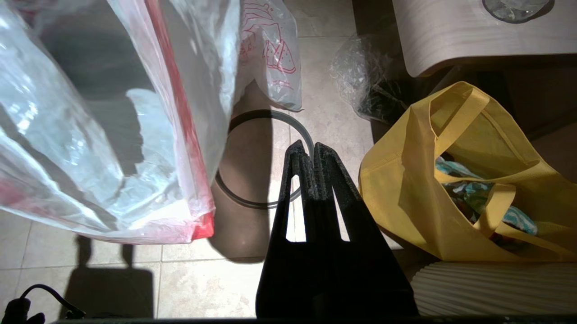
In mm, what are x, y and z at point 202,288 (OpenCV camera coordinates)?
(-189, 274, 627)

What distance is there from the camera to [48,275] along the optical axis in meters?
0.617

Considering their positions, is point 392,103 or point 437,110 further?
point 392,103

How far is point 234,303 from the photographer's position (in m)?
0.622

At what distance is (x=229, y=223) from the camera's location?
26.28 inches

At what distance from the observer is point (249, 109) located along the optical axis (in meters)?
0.749

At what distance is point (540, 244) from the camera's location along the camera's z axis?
1.213 feet

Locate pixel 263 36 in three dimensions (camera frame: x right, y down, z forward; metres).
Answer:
(-0.064, -0.301, 0.693)

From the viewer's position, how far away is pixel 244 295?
627mm

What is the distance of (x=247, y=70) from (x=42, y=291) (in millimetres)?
647

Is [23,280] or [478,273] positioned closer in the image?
[478,273]

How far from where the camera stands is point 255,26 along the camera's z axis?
27.42 inches

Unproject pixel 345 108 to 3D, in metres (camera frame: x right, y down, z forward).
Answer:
(0.144, -0.141, 0.759)

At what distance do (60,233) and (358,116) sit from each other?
0.753 metres

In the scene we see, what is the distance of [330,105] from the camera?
76.1 centimetres

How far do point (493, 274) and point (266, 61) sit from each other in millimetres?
590

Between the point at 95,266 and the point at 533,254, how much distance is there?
2.594 feet

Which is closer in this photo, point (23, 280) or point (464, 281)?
point (464, 281)

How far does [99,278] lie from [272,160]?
458mm

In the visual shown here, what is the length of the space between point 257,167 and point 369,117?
31.3 cm

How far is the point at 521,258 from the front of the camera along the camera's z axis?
35.3cm
